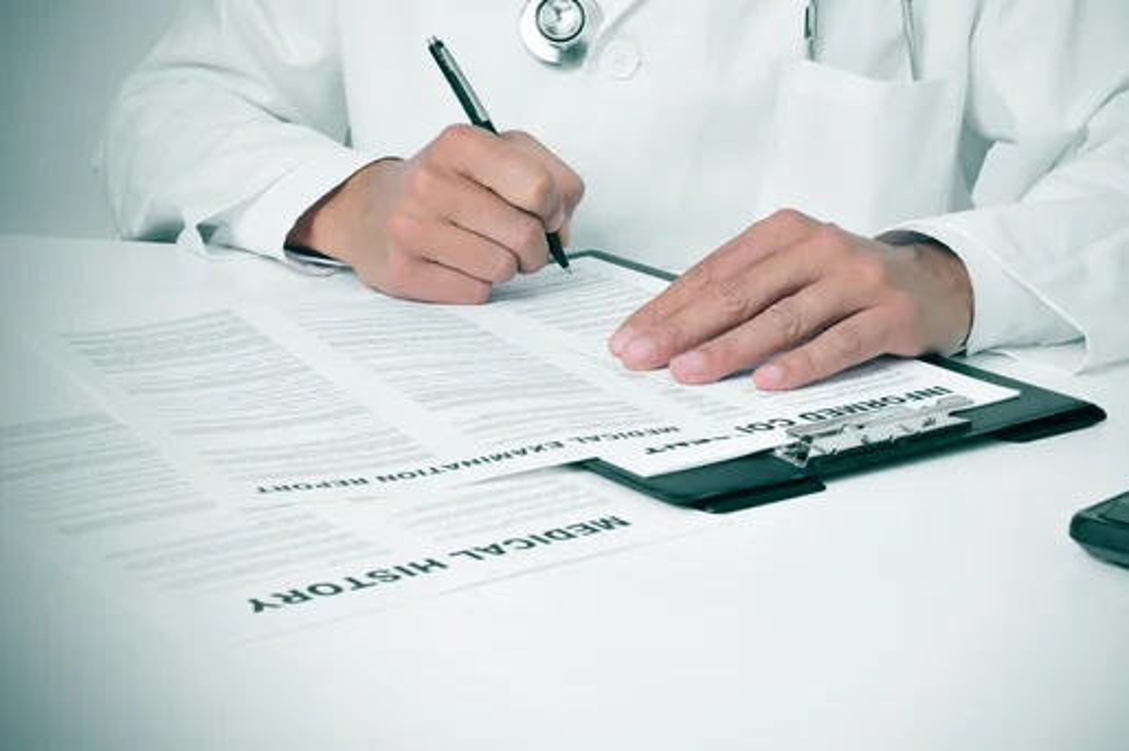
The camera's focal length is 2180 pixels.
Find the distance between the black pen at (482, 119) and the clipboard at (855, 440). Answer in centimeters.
~38.2 centimeters
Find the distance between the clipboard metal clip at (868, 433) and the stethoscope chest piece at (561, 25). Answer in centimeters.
~50.4 centimeters
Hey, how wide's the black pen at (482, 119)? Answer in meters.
~0.010 meters
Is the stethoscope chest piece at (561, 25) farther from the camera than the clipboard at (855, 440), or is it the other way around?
The stethoscope chest piece
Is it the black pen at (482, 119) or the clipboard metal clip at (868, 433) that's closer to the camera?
The clipboard metal clip
